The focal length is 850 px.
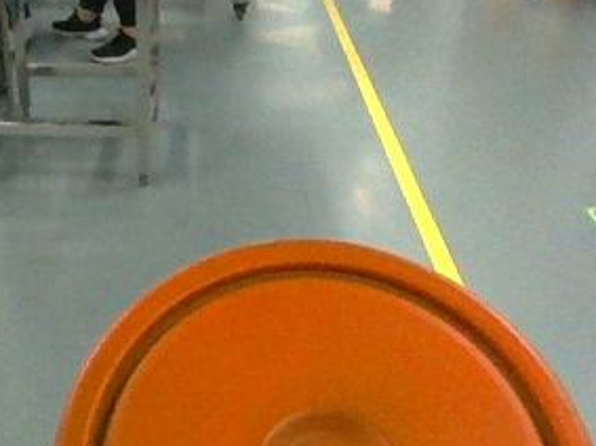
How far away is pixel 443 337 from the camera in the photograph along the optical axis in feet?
0.24

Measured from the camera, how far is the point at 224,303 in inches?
2.79

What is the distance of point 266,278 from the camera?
7.1 centimetres

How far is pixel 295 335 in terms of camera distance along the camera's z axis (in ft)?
0.24

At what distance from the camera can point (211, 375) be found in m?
0.07

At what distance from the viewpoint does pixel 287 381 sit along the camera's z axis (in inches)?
2.82
